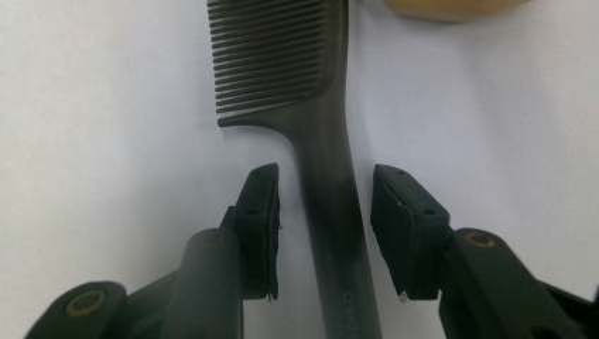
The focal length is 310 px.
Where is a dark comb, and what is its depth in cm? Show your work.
Location: (269, 31)
Edge pixels: (214, 56), (325, 56)
Size in pixels = 325 − 214 = 111 px
True size ≈ 4.0 cm
Distance from the camera = focal length × true size ÷ size in pixels = 310 × 4.0 ÷ 111 = 11.2 cm
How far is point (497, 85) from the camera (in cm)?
11.0
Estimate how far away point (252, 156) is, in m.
0.116
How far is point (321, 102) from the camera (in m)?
0.103
